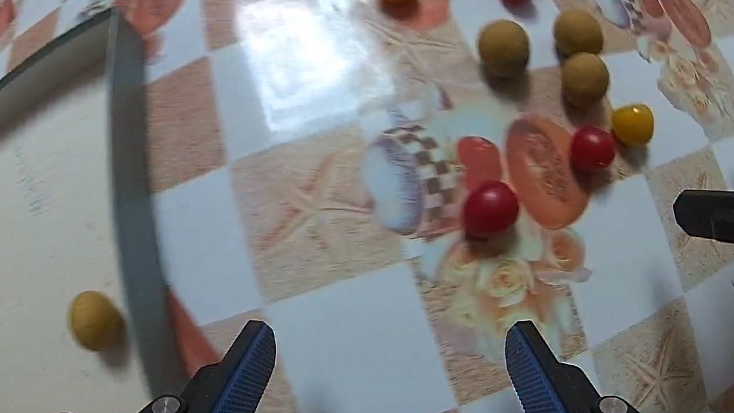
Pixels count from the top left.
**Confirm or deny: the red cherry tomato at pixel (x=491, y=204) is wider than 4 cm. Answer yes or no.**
No.

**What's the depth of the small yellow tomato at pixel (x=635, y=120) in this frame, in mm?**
159 mm.

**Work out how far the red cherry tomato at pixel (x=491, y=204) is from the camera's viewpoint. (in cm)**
15.0 cm.

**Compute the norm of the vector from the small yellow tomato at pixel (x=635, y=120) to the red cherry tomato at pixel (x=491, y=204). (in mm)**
88 mm.

